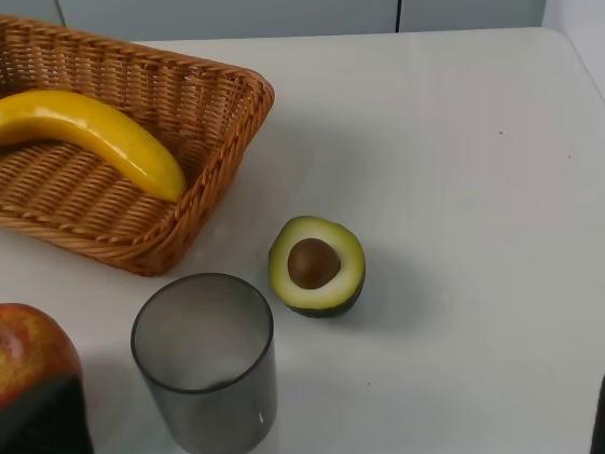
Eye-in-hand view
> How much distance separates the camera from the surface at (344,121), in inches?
~22.7 inches.
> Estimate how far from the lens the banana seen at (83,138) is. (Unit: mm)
~502 millimetres.
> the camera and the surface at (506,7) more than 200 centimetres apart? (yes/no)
No.
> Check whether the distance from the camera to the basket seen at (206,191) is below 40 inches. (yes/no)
Yes.
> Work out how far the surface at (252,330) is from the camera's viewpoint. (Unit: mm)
~364 millimetres.
